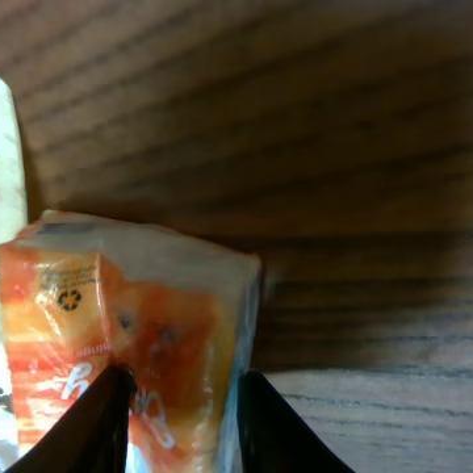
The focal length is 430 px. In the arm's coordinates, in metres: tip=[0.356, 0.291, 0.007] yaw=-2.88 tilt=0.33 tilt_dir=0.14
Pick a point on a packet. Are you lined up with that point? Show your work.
Packet: pixel (126, 294)
Spot straight below the gripper: (187, 391)
Gap right in the image ≈ -0.010 m
Gap up in the image ≈ 0.026 m
Image right, in the arm's axes = (cos(yaw), sin(yaw)) = (cos(-2.88), sin(-2.88)) = (-0.966, -0.259)
Image up, in the arm's axes = (-sin(yaw), cos(yaw)) = (0.259, -0.966)
Move = gap right × image right + gap up × image up = -0.010 × (-0.966, -0.259) + 0.026 × (0.259, -0.966) = (0.016, -0.023) m
New position = tip + move = (0.356, 0.291) + (0.016, -0.023) = (0.372, 0.268) m
Distance to move = √(0.016² + (-0.023)²) = 0.028 m
Lined up (within 0.02 m)? 0.028 ≥ 0.02, so no
